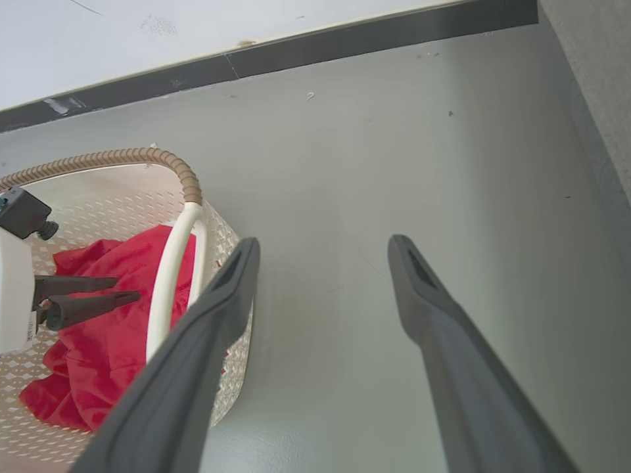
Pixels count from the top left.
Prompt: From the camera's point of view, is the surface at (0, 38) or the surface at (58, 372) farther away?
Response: the surface at (0, 38)

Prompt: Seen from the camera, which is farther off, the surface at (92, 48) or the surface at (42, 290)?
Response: the surface at (92, 48)

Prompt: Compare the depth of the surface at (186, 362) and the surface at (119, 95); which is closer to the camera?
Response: the surface at (186, 362)

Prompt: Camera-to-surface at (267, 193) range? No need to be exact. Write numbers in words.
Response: three hundred ninety-one millimetres

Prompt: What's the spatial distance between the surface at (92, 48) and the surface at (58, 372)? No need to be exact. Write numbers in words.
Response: four hundred thirty-three millimetres

